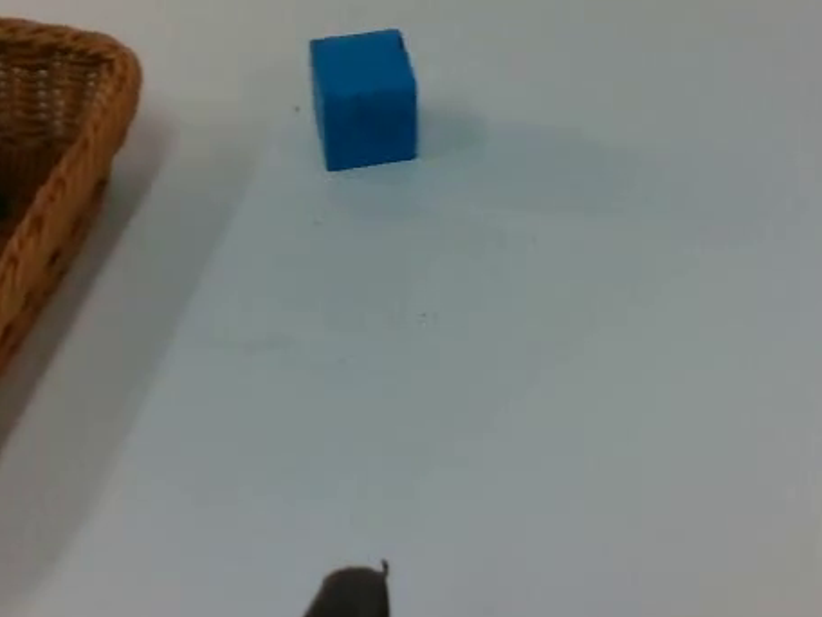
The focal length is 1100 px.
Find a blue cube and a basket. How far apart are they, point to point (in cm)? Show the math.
Blue cube: pixel (361, 73), depth ≈ 55.4 cm
Basket: pixel (49, 94), depth ≈ 56.0 cm
Gap across the image ≈ 15.8 cm
Depth gap = 56.0 − 55.4 = 0.6 cm
Distance = √(gap across the image² + depth gap²) = √(15.8² + 0.6²) = 15.8 cm
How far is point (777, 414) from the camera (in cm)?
48.1
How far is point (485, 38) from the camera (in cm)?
65.9
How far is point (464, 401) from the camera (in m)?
0.484
